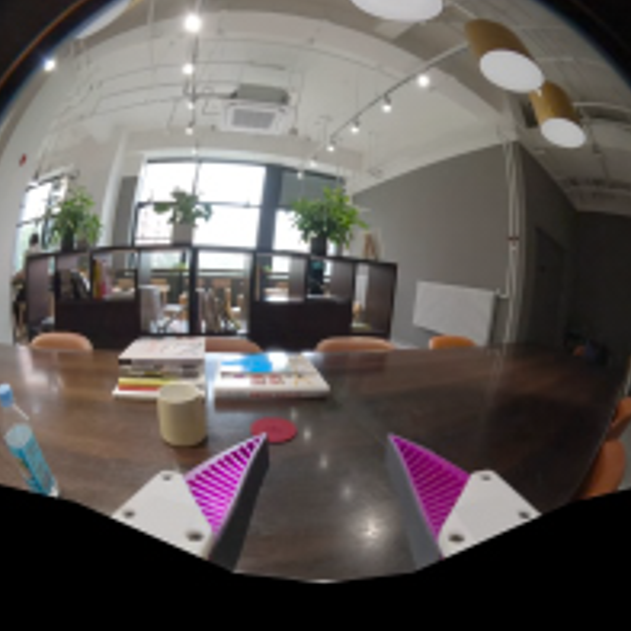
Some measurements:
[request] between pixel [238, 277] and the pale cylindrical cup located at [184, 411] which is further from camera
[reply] pixel [238, 277]
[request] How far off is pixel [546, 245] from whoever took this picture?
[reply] 2.50 metres
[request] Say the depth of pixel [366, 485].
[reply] 0.36 metres
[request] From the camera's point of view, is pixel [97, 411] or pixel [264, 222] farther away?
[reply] pixel [264, 222]
